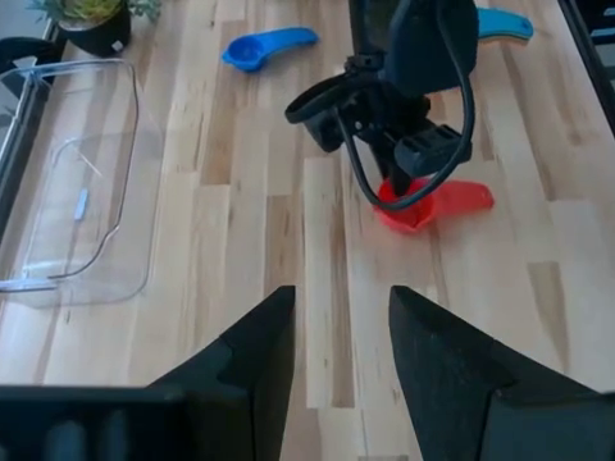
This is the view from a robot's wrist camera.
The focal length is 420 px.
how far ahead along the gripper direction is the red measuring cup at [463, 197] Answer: roughly 33.0 cm
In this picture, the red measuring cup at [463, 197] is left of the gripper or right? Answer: right
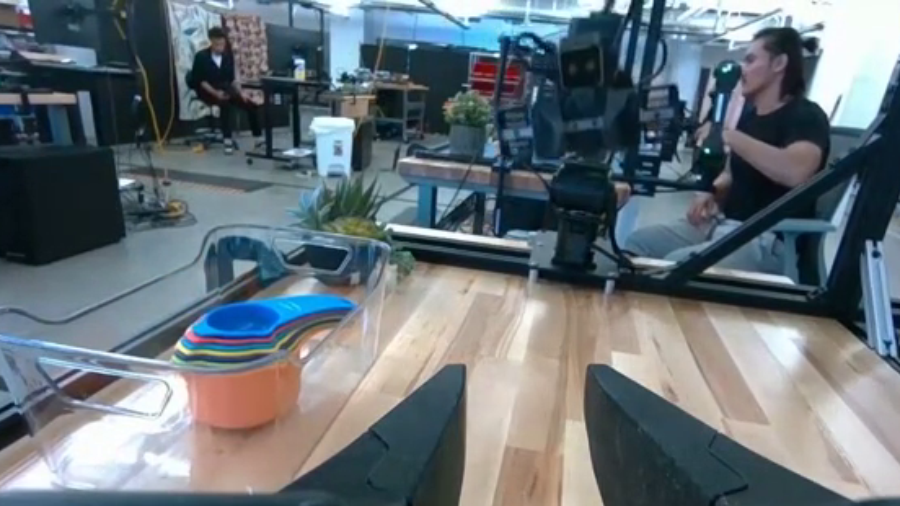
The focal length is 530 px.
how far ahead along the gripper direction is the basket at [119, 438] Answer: roughly 21.2 cm
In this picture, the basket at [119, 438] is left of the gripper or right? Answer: left
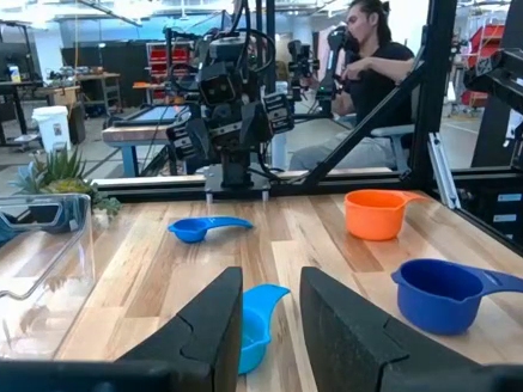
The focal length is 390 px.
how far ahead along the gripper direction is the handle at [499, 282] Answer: roughly 22.3 cm
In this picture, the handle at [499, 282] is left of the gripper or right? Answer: right
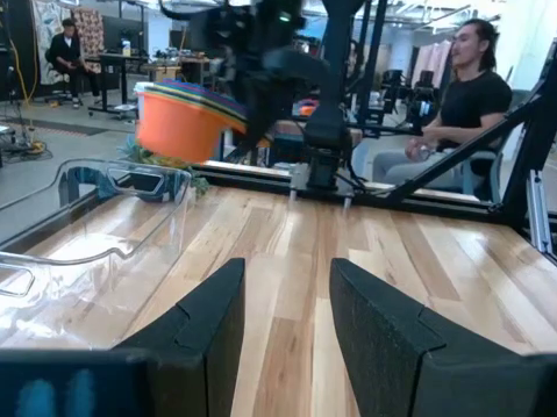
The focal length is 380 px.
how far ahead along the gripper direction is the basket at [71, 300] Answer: roughly 23.9 cm
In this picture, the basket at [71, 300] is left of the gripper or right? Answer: left
